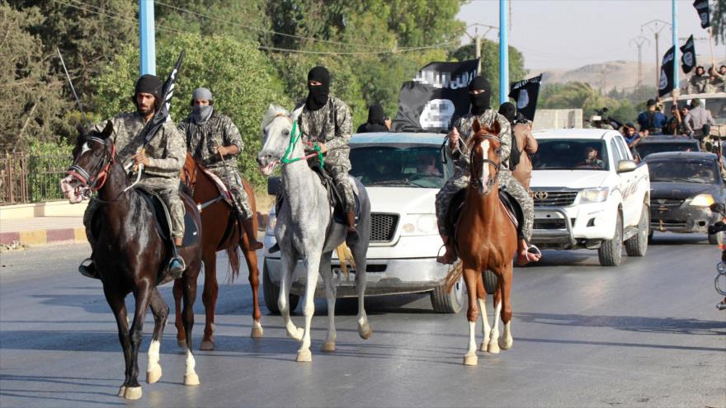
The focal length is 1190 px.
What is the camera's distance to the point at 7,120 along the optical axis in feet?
127

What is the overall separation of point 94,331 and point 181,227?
3.49m

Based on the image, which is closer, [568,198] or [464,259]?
[464,259]

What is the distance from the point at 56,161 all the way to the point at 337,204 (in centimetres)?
1848

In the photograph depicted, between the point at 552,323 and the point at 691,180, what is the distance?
11.2 m

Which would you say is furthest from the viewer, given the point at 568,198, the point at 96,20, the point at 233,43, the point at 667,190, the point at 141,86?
the point at 96,20

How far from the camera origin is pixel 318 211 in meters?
10.8

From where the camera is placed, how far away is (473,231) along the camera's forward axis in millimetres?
10695

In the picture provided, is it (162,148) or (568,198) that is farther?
(568,198)

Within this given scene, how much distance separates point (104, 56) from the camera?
4594cm

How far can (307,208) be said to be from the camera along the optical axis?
34.9ft

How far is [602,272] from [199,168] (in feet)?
26.5

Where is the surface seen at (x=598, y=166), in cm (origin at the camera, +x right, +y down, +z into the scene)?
(378, -61, 1909)

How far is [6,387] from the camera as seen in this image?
954cm

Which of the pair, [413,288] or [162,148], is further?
[413,288]

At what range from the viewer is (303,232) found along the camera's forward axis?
10625 millimetres

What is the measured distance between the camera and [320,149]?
10914 millimetres

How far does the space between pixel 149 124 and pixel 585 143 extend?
11.2 m

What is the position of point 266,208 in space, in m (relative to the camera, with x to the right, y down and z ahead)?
(-2.59, 0.11, 32.06)

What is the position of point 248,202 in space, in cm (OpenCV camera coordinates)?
(-115, -2, 1194)

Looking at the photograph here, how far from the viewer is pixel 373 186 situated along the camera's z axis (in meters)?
14.0

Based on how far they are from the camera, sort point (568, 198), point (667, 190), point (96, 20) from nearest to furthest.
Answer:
1. point (568, 198)
2. point (667, 190)
3. point (96, 20)

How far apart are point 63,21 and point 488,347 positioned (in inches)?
1458
